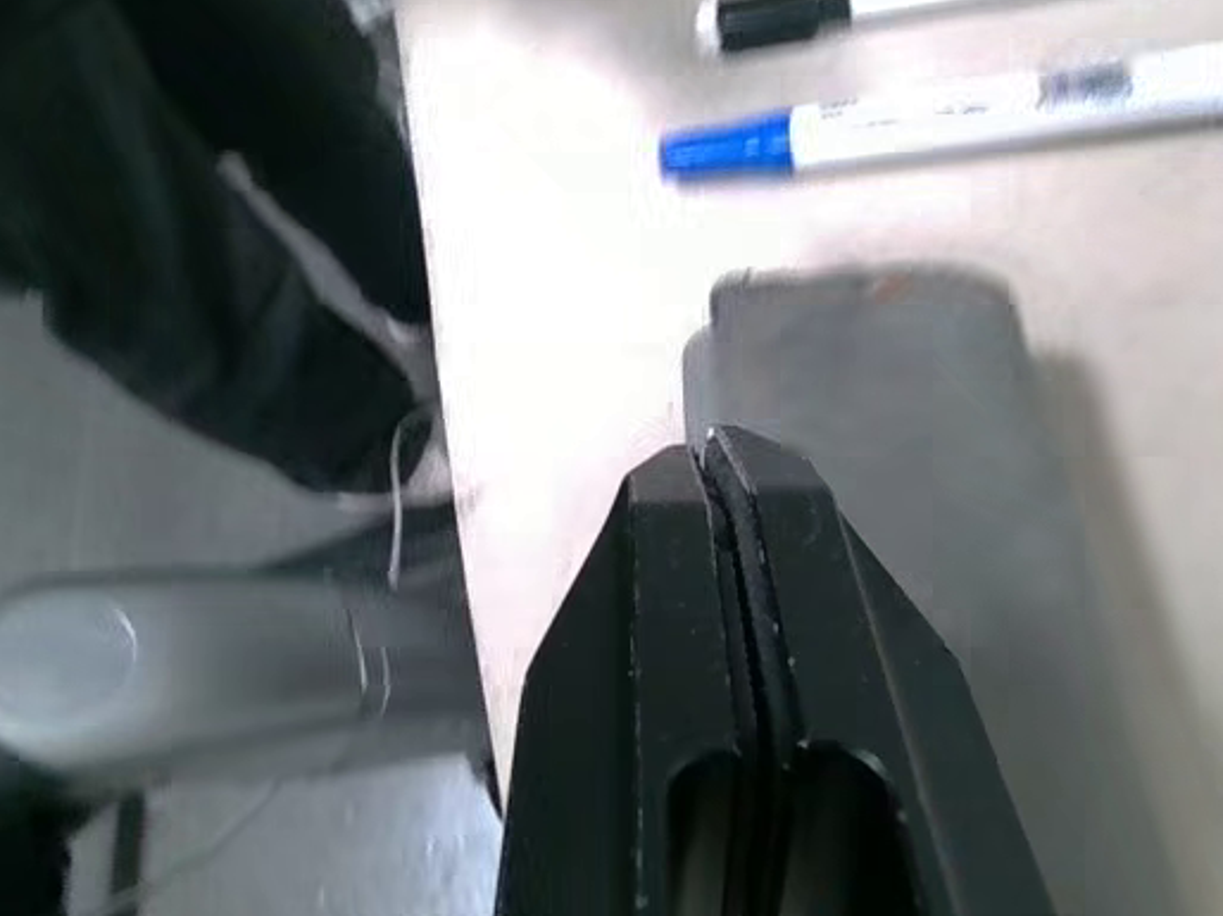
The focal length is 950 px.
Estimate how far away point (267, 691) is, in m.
0.436
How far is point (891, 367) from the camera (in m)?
0.153
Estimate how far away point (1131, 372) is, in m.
0.173
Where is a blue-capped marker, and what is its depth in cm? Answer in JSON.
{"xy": [1217, 79], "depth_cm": 18.2}
